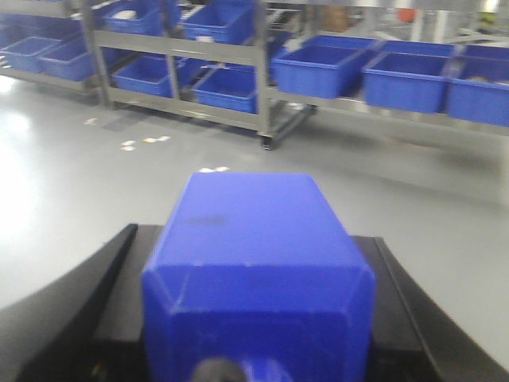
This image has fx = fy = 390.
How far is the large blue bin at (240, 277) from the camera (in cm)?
7.6
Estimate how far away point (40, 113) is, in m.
2.953
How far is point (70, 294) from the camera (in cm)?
8.3
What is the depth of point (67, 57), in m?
3.167
